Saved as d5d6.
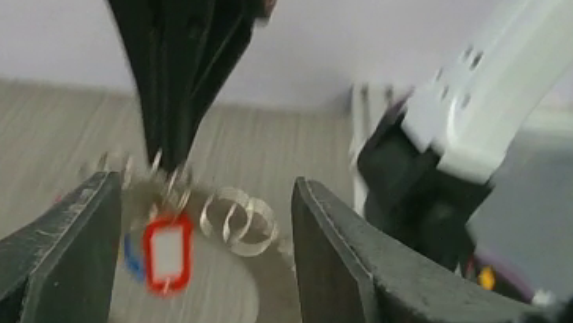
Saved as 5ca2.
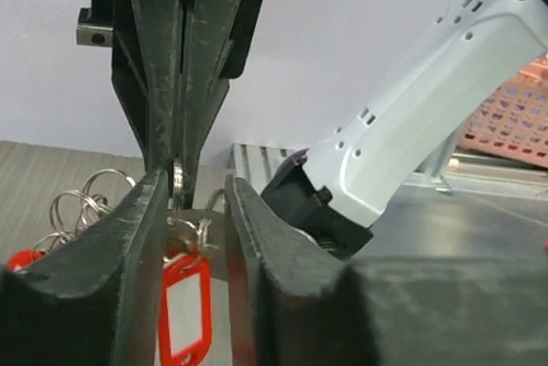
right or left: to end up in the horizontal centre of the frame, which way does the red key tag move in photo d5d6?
right

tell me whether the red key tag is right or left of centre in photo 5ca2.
left

